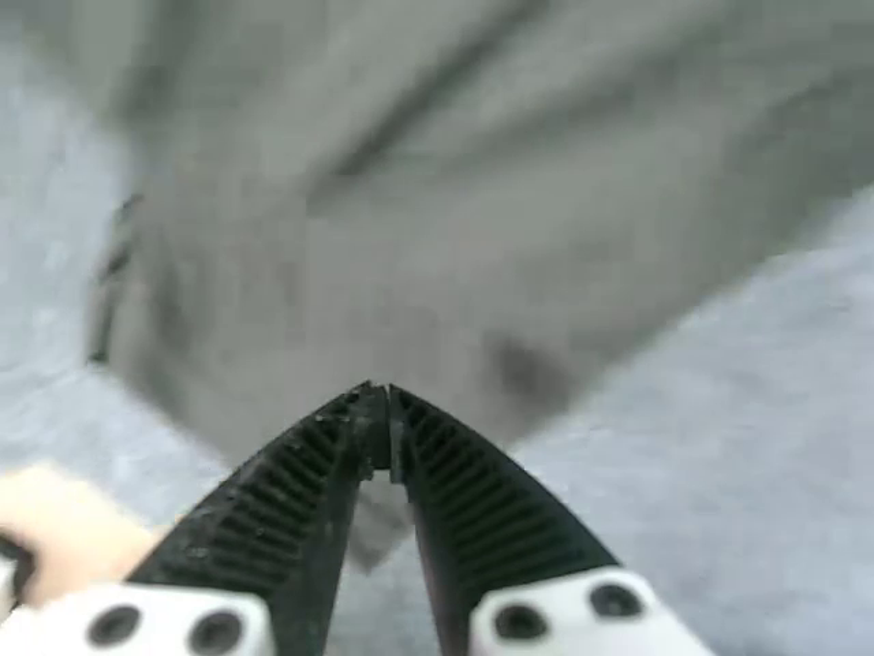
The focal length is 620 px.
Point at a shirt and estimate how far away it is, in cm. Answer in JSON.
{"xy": [451, 204], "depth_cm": 17.0}
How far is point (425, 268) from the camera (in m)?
0.177
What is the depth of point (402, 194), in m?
0.168
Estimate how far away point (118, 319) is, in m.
0.175
